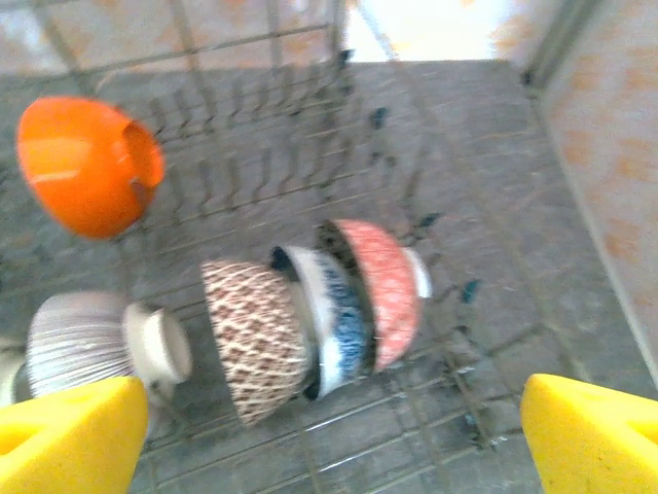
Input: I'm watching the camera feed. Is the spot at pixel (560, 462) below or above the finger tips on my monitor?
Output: below
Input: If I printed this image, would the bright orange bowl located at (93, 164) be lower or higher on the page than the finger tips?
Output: higher
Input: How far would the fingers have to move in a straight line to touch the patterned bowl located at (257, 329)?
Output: roughly 14.7 cm
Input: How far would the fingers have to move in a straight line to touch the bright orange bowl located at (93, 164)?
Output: roughly 27.3 cm
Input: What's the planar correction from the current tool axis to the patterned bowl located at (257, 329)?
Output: left 4.4 cm, then down 7.4 cm
